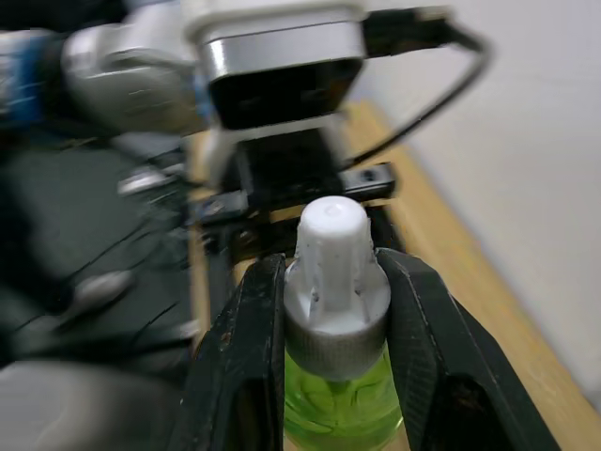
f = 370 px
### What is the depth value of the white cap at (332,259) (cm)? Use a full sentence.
The estimated depth of the white cap at (332,259) from the camera is 7.4 cm.

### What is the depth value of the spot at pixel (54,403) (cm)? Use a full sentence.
The estimated depth of the spot at pixel (54,403) from the camera is 31.9 cm.

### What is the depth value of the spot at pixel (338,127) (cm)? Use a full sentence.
The estimated depth of the spot at pixel (338,127) from the camera is 14.8 cm.

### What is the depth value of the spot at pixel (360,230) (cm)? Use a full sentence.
The estimated depth of the spot at pixel (360,230) from the camera is 7.4 cm.

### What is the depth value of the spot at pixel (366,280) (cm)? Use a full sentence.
The estimated depth of the spot at pixel (366,280) from the camera is 8.1 cm.

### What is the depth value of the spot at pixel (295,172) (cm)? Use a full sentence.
The estimated depth of the spot at pixel (295,172) from the camera is 13.9 cm.

